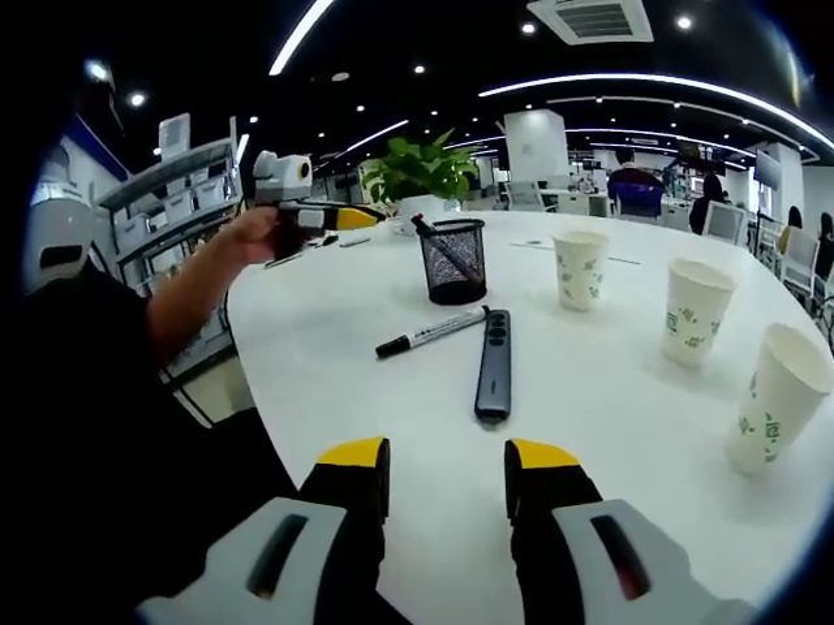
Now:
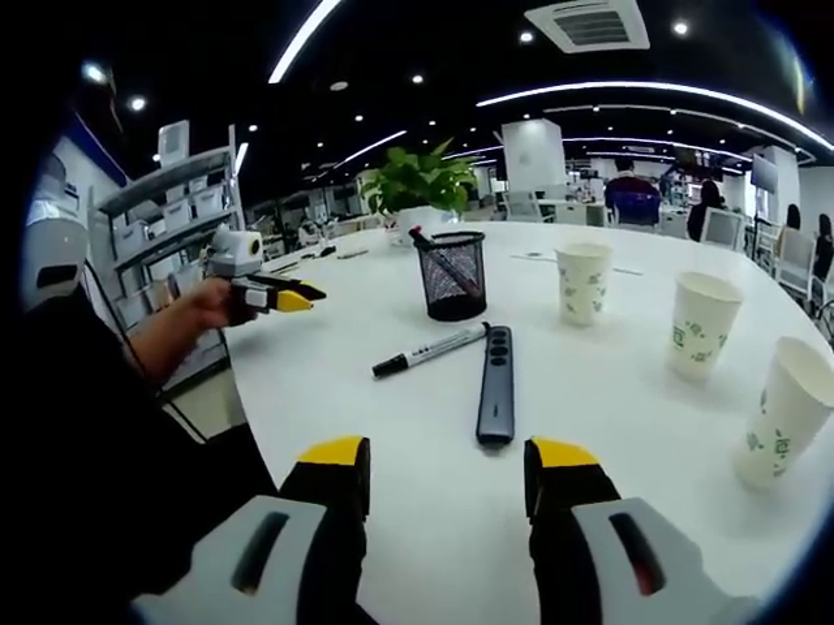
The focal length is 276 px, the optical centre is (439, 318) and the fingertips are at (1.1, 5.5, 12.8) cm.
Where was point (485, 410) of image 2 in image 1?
[483, 388]
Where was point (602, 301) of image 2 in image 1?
[599, 287]
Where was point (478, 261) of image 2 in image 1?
[479, 247]
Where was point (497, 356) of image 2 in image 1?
[495, 337]
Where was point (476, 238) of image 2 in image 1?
[476, 226]
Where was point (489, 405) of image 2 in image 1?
[487, 383]
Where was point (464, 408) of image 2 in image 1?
[463, 385]
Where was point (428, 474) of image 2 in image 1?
[428, 447]
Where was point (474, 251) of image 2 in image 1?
[475, 238]
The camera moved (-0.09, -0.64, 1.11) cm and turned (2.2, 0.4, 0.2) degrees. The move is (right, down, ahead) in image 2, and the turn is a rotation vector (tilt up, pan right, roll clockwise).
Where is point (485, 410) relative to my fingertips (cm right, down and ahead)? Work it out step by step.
Match in image 1: (483, 388)
Lens distortion: too large to triangulate
Depth by eye: about 18.0 cm
Right of the camera: about 3.1 cm
Down from the camera: about 6.3 cm
From the fingertips = (right, down, depth) - fingertips = (3.1, 6.3, 18.0) - (1.1, 5.5, 12.8) = (2.0, 0.8, 5.2) cm
Between the fingers? no
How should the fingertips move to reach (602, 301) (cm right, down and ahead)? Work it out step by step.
Match in image 1: (599, 287)
Lens distortion: too large to triangulate
Depth by eye: about 27.0 cm
Right of the camera: about 18.3 cm
Down from the camera: about -2.0 cm
From the fingertips = (right, down, depth) - fingertips = (18.3, -2.0, 27.0) - (1.1, 5.5, 12.8) = (17.2, -7.5, 14.2) cm
Between the fingers? no
